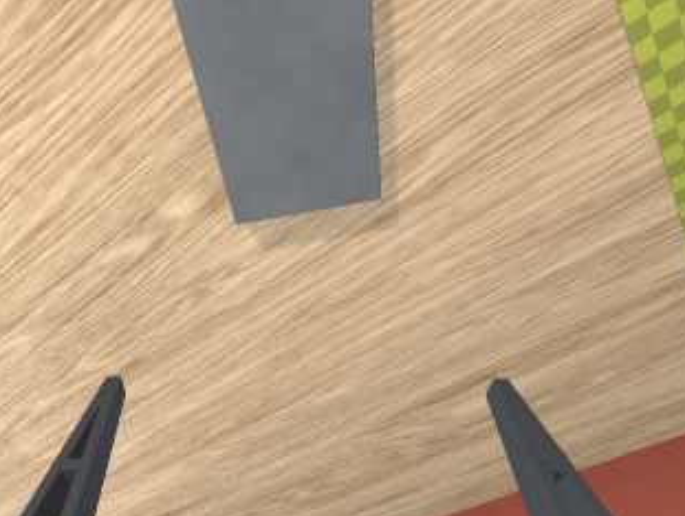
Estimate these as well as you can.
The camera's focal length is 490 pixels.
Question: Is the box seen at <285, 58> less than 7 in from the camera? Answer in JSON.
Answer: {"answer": false}

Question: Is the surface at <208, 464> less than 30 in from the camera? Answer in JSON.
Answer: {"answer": true}

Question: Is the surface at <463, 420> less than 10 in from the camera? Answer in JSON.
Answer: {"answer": false}

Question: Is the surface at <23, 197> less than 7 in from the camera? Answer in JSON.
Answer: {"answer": false}

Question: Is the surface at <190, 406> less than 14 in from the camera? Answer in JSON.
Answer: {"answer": false}

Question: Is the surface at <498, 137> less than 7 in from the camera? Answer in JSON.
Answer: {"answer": false}

